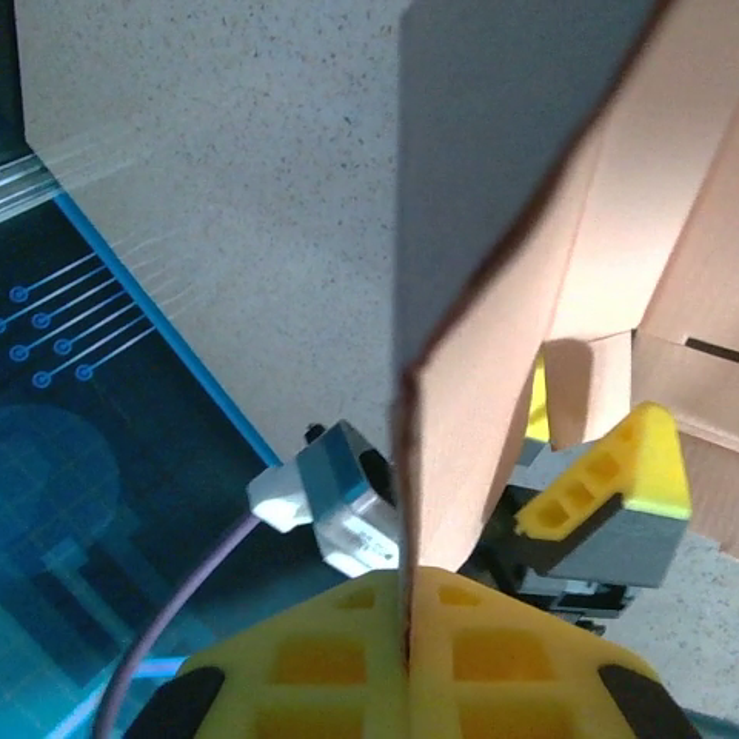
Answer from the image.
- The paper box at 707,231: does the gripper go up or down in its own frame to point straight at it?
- up
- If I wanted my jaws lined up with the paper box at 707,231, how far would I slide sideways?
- 9.5 centimetres right
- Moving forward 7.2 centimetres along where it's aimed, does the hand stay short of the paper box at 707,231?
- yes
